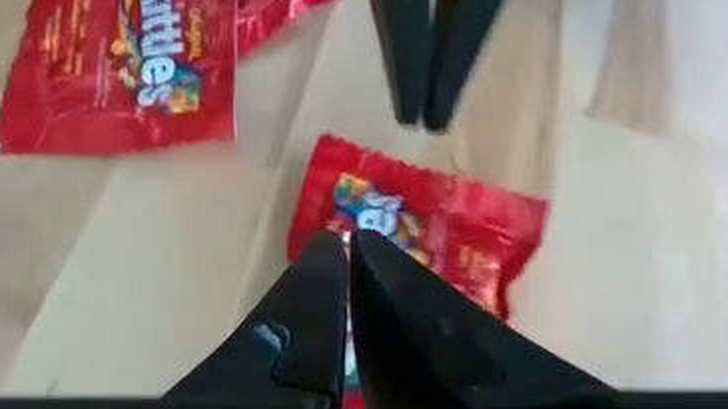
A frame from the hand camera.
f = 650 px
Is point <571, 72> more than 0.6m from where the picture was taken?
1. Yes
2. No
2
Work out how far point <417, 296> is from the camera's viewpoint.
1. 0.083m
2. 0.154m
1
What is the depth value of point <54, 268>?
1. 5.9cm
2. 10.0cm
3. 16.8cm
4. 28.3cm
3
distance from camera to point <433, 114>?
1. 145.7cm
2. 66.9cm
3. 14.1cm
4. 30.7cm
3
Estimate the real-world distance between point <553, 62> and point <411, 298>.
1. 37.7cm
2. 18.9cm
2
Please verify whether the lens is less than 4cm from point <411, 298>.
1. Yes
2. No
2
